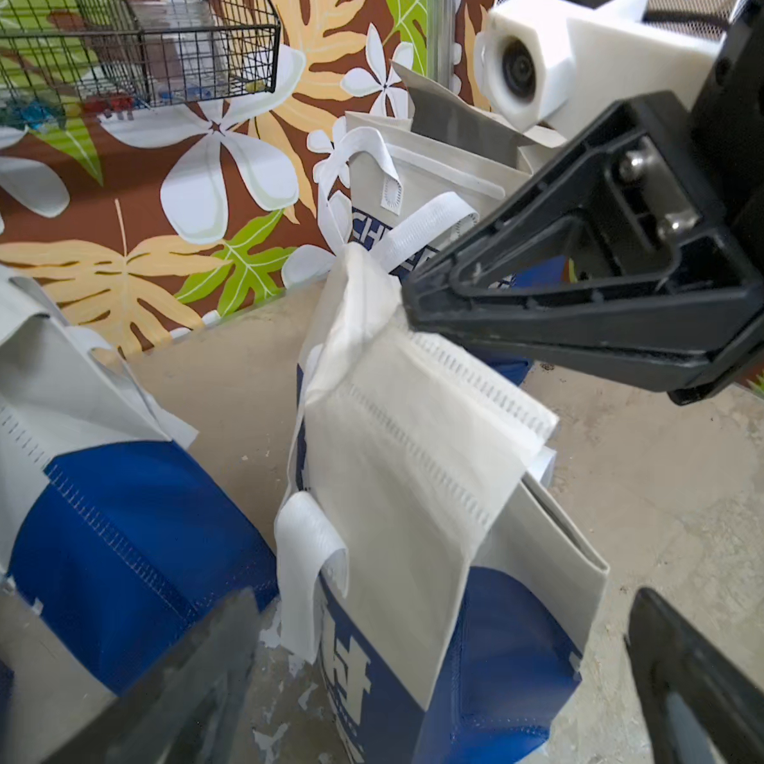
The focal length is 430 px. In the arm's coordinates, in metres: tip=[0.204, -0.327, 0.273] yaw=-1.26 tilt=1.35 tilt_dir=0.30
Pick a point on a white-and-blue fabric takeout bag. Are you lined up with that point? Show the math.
White-and-blue fabric takeout bag: pixel (422, 501)
Going straight down, the gripper lands at: (443, 644)
Gap right in the picture ≈ -0.006 m
Gap up in the picture ≈ 0.020 m
Picture right, in the arm's axes = (cos(yaw), sin(yaw)) = (cos(-1.26), sin(-1.26)) = (0.306, -0.952)
Picture up, in the arm's axes = (-sin(yaw), cos(yaw)) = (0.952, 0.306)
Move = gap right × picture right + gap up × picture up = -0.006 × (0.306, -0.952) + 0.020 × (0.952, 0.306) = (0.017, 0.012) m
Target = tip + move = (0.204, -0.327) + (0.017, 0.012) = (0.221, -0.315) m
Distance to move = √(0.017² + 0.012²) = 0.021 m
Lined up (within 0.02 m)? 0.021 ≥ 0.02, so no
